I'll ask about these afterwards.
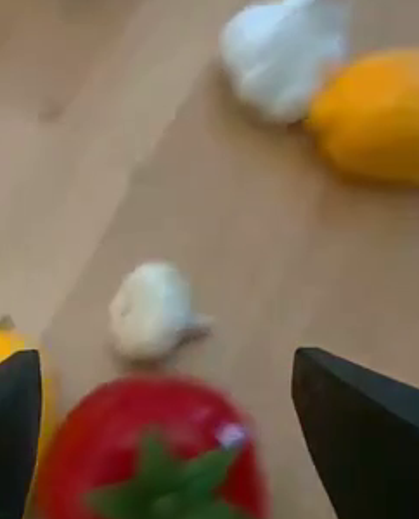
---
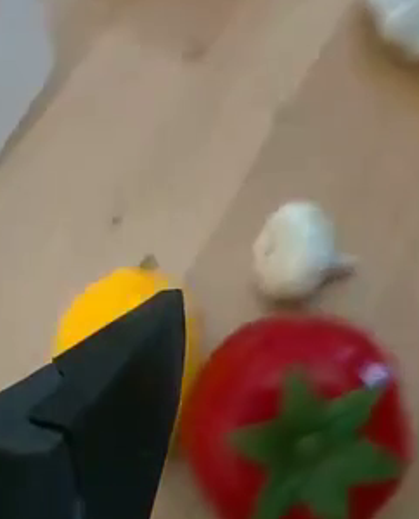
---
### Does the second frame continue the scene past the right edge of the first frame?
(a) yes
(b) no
b

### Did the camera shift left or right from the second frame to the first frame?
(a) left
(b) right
b

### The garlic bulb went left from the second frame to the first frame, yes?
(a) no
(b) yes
b

